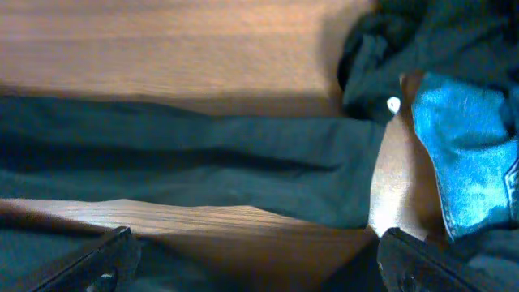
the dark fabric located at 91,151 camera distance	35.0 centimetres
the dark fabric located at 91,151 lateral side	Left
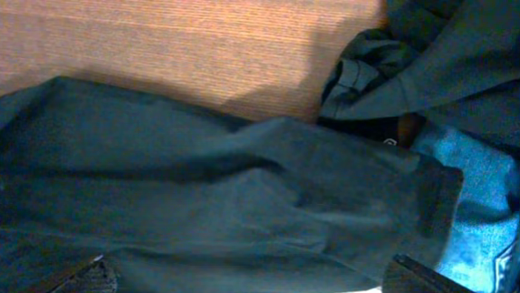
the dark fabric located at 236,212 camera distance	30.9 centimetres
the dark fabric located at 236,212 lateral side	Left
